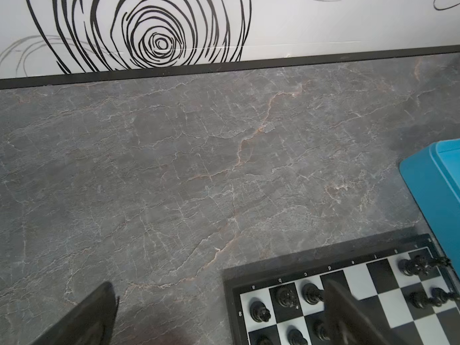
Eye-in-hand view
To get the blue tray seen at (432, 172) onto the board seen at (436, 330), is the required image direction down or up?
Options: up | down
down
Does forward motion of 10cm put the gripper's fingertips on the near side of the point level with the blue tray seen at (432, 172)?
Options: Yes | No
Yes
In which horizontal direction in the image should the gripper be moved to line up with the board seen at (436, 330)?
Options: right | left
right
To get the blue tray seen at (432, 172) to the horizontal middle of the wrist-camera image, which way does it need to be moved sideways?
Options: right | left
left
After a forward step of 20cm, would the gripper's fingertips sit beyond the board seen at (436, 330)?
Options: No | Yes
Yes
